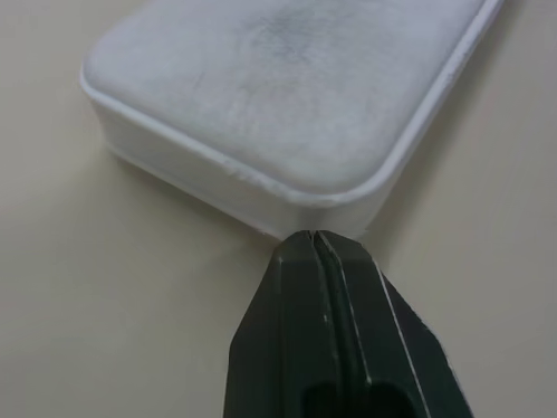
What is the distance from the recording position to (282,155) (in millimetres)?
93

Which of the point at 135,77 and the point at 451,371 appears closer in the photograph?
the point at 451,371

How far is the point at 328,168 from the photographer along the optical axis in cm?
9.2

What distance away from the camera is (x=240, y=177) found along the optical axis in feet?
0.32

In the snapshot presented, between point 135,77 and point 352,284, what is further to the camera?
point 135,77

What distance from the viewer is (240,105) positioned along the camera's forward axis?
0.10 m

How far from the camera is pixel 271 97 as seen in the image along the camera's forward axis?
0.332ft

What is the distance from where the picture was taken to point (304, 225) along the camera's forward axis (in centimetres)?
9.9

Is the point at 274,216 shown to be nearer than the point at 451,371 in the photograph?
No

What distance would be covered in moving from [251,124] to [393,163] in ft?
0.11

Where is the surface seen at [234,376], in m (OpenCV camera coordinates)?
(-0.006, 0.023, 0.061)

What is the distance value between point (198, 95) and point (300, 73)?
0.03 meters

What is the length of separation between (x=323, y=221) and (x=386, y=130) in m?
0.03

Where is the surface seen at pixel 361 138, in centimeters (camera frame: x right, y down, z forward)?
(1.8, -1.5, 9.7)

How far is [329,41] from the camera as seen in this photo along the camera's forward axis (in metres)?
0.11

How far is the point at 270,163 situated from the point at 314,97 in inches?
0.81

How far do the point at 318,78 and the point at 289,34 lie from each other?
0.057 ft

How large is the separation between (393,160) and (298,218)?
24 millimetres

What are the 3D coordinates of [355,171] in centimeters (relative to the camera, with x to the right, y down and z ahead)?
(1.6, -0.8, 9.3)

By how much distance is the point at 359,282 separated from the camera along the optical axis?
68 mm

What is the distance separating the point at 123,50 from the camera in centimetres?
11.0
